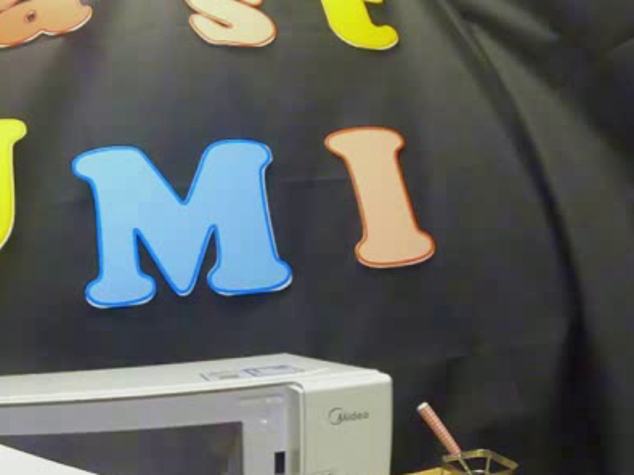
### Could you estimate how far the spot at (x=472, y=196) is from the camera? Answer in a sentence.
Looking through the camera, the spot at (x=472, y=196) is about 38.3 in away.

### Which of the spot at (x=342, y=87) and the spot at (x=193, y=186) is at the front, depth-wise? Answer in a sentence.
From the camera's viewpoint, the closer of the spot at (x=342, y=87) and the spot at (x=193, y=186) is the spot at (x=193, y=186).

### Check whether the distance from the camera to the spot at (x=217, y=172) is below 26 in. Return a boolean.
false

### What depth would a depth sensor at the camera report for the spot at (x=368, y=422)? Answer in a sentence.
The distance from the camera to the spot at (x=368, y=422) is 14.8 in.

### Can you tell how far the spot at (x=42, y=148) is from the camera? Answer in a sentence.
Relative to the camera, the spot at (x=42, y=148) sits at a depth of 31.7 in.

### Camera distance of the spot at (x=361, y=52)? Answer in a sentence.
The photo places the spot at (x=361, y=52) at a depth of 41.7 in.

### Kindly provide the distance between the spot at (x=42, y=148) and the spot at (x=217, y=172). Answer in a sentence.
The distance separating the spot at (x=42, y=148) and the spot at (x=217, y=172) is roughly 11.9 in.

